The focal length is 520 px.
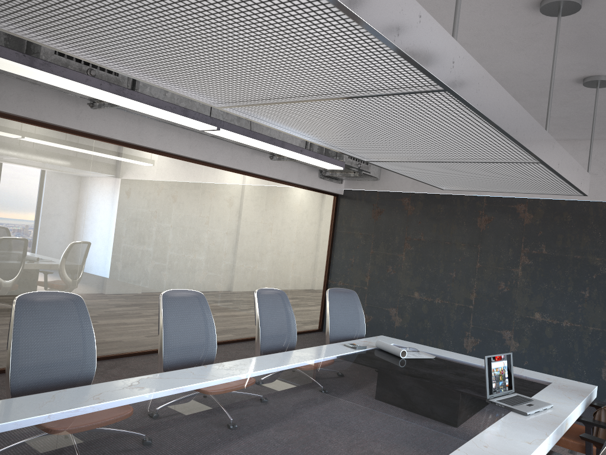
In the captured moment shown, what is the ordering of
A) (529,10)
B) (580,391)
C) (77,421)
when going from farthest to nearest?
(580,391) → (529,10) → (77,421)

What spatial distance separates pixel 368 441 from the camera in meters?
2.40

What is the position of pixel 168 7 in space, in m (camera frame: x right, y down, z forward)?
(-0.43, -0.70, 1.67)

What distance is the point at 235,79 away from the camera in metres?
2.39

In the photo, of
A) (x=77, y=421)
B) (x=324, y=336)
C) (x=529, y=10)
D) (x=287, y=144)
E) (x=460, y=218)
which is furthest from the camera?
(x=324, y=336)

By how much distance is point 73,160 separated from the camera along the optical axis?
17.8 feet

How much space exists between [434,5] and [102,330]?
4692 millimetres

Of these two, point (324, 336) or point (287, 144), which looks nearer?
point (287, 144)

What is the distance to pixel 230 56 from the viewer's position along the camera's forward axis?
6.81 feet

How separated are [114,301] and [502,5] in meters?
4.83

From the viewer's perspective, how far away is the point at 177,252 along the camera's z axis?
6591mm

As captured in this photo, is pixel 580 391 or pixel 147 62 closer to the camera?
pixel 147 62

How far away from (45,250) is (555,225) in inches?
249

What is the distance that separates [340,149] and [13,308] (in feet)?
7.73

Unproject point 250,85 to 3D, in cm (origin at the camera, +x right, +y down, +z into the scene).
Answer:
(-25, -67, 245)

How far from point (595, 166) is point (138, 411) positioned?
6.65 m

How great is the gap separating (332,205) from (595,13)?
600 centimetres

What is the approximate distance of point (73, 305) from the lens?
3.00 m

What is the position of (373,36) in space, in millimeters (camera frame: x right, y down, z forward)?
(228, -621, 1707)

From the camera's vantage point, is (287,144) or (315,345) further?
(315,345)

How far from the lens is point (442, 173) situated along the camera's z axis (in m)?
4.53

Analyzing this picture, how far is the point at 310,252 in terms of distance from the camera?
884cm

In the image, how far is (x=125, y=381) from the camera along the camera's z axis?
284 cm
